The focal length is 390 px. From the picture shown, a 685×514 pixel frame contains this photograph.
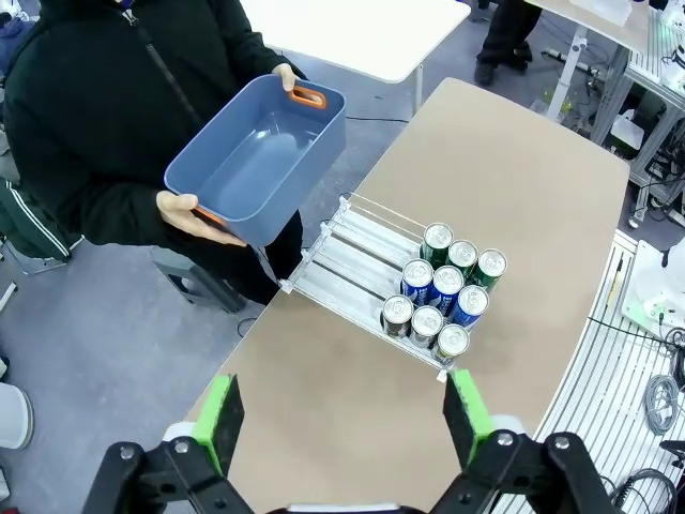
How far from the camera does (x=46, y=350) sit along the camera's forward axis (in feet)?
5.778

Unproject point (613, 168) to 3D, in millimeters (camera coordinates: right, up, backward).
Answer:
(727, 244, -839)

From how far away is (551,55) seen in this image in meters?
2.250

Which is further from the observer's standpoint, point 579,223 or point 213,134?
point 579,223

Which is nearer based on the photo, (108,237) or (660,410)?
(108,237)

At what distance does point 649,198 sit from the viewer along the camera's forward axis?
5.563 ft

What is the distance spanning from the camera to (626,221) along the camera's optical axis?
5.527 feet

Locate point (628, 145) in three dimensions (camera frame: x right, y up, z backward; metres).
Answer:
(1.514, 0.607, -1.586)

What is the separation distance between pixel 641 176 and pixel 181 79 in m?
2.151

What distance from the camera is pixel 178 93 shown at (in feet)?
1.889

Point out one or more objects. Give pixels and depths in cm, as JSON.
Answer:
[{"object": "cans", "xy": [444, 295], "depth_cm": 62.2}, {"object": "rack", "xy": [348, 250], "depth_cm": 82.0}]

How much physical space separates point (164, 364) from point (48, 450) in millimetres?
986

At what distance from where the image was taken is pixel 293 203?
0.585 metres

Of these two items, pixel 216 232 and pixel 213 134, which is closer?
pixel 216 232

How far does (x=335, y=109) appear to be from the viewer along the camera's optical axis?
622 millimetres

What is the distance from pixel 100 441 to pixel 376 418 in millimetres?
1676

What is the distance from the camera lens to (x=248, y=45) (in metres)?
0.700

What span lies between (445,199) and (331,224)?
0.267 meters
